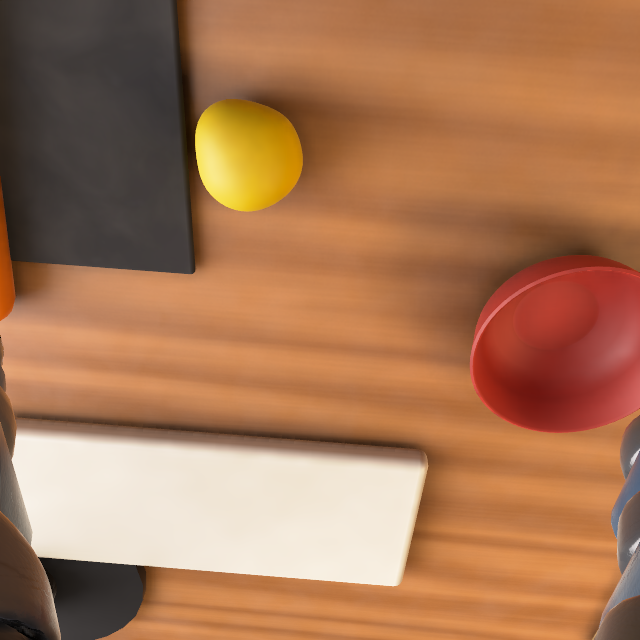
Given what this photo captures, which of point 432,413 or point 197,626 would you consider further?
point 197,626

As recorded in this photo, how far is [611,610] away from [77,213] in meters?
0.346

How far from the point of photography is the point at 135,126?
32.7 cm

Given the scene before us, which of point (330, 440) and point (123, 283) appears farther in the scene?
point (330, 440)

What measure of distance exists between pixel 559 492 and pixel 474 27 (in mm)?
359

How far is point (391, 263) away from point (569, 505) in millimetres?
272

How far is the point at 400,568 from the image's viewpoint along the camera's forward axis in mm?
516

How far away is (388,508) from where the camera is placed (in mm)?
472

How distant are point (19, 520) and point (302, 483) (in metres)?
0.389

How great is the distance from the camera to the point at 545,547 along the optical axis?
0.523m

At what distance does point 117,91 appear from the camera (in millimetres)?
317

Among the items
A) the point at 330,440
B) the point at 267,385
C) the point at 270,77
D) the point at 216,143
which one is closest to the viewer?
the point at 216,143

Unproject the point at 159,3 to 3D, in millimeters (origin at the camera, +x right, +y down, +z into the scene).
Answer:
(-78, -154, 292)

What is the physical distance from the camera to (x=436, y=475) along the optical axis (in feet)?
1.573

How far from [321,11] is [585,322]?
0.244 metres

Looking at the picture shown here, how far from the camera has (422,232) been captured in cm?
36.2

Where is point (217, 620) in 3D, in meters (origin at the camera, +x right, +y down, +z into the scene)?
(-0.106, 0.310, 0.618)

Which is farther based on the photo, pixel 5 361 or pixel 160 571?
pixel 160 571

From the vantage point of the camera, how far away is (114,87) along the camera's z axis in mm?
316

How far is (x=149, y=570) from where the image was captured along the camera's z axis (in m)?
0.575

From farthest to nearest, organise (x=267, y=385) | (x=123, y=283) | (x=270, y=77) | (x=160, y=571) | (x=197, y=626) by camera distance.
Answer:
(x=197, y=626)
(x=160, y=571)
(x=267, y=385)
(x=123, y=283)
(x=270, y=77)

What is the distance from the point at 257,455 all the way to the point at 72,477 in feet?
0.497

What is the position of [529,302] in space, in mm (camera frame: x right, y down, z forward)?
(132, -11, 377)
